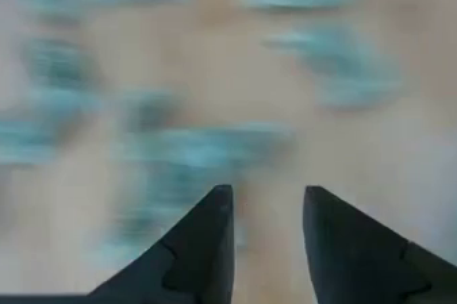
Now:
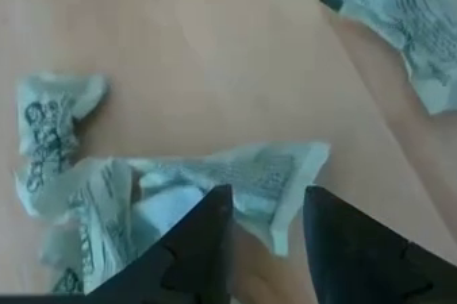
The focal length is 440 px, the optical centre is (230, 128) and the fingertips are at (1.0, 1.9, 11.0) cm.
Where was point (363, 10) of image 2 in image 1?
[303, 50]
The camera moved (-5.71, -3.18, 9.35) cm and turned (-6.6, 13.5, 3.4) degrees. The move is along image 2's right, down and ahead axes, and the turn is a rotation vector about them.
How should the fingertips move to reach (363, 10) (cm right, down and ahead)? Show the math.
Match in image 1: (303, 50)
Lens distortion: small
With the camera's turn undone = (303, 50) rotated by (6.6, -13.5, -3.4) degrees = (193, -4)
Disparity in x = 193 − 363 = -170 px
Pixels from centre = 193 − 230 = -37 px
Depth = (focal length × move right − pixels from centre × move ahead) / disparity = (440 × (-5.71) − (-37) × 9.35) / (-170) = (-2512.4 − (-345.95)) / (-170) = -2166.45 / (-170) = 12.7 cm
Right of the camera = (x − centre x) × depth / focal length = (363 − 230) × 12.7 / 440 = 3.8 cm
Down from the camera = (y − centre y) × depth / focal length = (10 − 128) × 12.7 / 440 = -3.4 cm
Offset = (right, down, depth) − fingertips = (3.8, -3.4, 12.7) − (1.0, 1.9, 11.0) = (2.8, -5.3, 1.7) cm
Between the fingers? no
